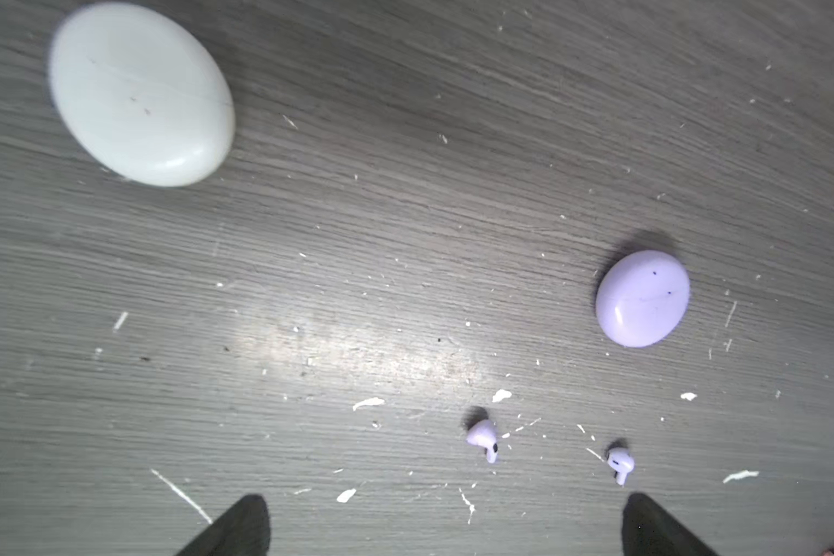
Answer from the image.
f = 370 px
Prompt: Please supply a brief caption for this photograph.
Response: Lilac earbuds and two ovals on grey wood grain

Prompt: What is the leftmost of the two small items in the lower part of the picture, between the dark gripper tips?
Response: It is a lilac wireless earbud.

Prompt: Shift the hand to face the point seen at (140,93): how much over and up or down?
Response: That's 9.3cm to the left and 9.2cm up.

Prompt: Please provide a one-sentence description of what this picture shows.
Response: A large white oval object, a smaller lilac oval object and two small lilac earbuds rest on a worn grey wood-grain surface, with the dark tips of a gripper at the bottom edge.

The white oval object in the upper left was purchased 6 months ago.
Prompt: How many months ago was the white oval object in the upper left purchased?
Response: It was purchased 6 months ago.

